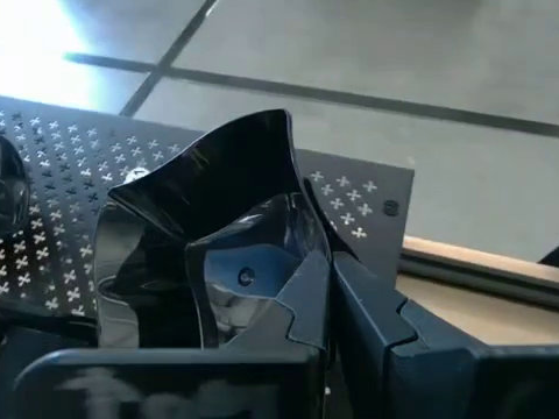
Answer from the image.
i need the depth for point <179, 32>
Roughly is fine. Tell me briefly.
About 2.1 m.

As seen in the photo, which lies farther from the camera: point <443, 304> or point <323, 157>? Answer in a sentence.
The more distant is point <443, 304>.

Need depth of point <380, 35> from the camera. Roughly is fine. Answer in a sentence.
The depth is 1.9 m.

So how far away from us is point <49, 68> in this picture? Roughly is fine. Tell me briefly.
About 2.0 m.

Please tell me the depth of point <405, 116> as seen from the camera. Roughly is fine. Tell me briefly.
Close to 1.5 m.

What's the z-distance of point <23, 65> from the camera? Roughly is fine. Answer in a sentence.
I'd estimate 2.0 m.

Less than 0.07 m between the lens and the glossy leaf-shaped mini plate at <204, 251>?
no

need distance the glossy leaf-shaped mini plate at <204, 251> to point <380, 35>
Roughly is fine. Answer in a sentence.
My estimate is 2.0 m.

